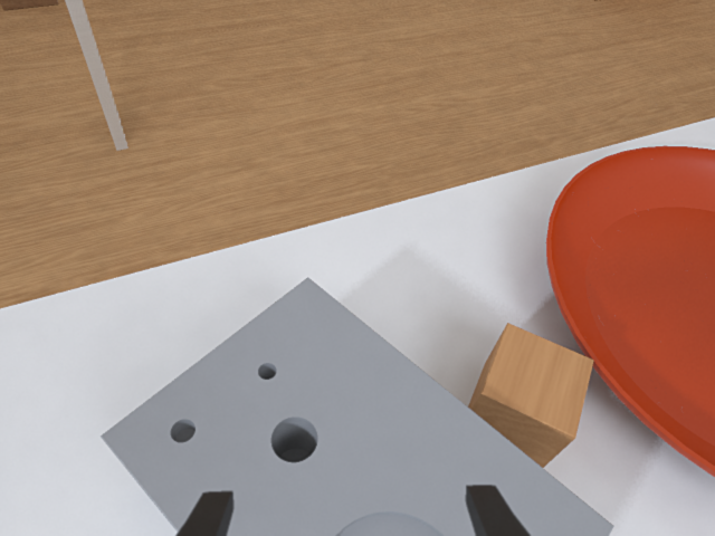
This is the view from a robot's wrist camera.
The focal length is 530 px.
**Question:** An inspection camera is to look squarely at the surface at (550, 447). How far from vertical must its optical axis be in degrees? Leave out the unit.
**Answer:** 90

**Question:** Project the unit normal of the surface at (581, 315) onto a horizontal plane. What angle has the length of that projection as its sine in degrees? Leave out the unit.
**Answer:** 30

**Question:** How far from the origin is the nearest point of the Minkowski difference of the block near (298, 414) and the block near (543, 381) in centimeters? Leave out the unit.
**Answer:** 1.7

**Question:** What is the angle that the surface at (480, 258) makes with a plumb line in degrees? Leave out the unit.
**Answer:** 90

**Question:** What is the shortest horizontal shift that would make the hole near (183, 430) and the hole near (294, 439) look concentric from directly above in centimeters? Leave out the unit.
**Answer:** 4.2

